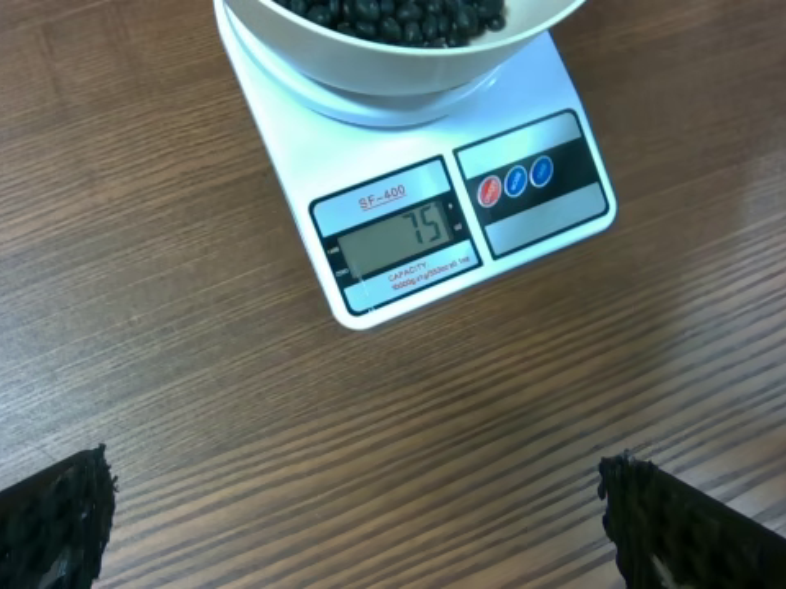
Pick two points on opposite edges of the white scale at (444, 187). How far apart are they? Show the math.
Actual size ≈ 15.0 cm
Edges: (278, 170), (561, 57)
Size in the image = √((561 − 278)² + (170 − 57)²) = 305 px
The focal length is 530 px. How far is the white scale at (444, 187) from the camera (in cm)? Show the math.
Depth = focal length × actual size ÷ size in the image = 530 × 15.0 ÷ 305 = 26.1 cm
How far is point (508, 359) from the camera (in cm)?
26.3
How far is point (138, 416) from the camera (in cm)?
23.7
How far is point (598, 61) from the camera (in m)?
0.290
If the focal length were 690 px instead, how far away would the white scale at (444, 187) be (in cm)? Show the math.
Depth = focal length × actual size ÷ size in the image = 690 × 15.0 ÷ 305 = 33.9 cm
